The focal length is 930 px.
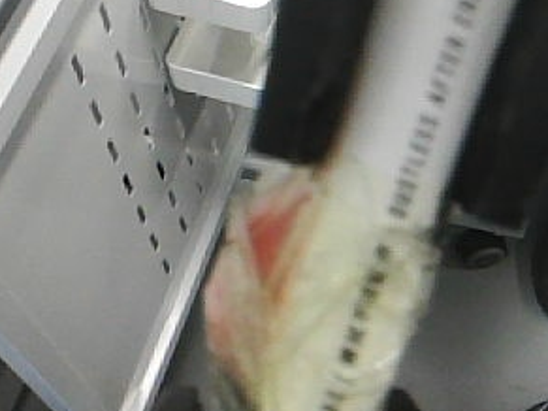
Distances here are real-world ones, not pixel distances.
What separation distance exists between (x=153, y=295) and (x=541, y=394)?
24.15 inches

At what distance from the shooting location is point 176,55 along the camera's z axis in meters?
0.665

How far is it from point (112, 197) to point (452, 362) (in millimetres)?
681

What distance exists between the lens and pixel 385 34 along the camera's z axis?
0.272ft

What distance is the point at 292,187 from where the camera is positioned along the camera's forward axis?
91 mm

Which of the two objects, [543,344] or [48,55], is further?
[543,344]

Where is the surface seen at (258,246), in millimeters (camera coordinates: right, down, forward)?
(-1, 4, 87)

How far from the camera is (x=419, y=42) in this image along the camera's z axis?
0.082 metres

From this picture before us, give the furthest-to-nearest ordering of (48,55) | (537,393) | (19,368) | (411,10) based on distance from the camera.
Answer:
1. (537,393)
2. (19,368)
3. (48,55)
4. (411,10)

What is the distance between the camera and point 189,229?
2.609ft

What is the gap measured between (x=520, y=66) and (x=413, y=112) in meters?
0.010

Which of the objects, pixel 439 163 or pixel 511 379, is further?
pixel 511 379

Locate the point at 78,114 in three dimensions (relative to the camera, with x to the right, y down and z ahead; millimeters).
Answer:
(-115, -54, 546)

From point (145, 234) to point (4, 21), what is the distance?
0.935 ft

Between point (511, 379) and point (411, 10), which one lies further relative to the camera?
point (511, 379)

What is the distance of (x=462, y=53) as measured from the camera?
0.270 feet

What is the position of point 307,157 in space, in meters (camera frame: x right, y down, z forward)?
(0.003, -0.005, 0.090)

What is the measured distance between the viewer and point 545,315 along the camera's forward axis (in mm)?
1200

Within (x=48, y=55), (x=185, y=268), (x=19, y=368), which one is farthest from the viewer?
(x=185, y=268)

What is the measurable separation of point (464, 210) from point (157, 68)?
0.579m

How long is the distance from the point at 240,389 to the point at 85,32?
1.540 feet

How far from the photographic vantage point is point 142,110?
25.20 inches

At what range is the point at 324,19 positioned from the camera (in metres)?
0.086
